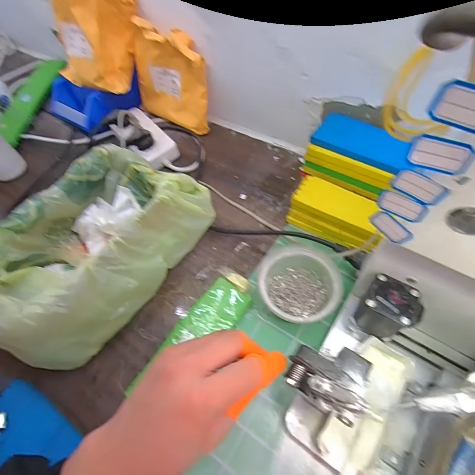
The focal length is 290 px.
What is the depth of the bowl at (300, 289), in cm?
37.4
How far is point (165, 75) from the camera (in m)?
0.536
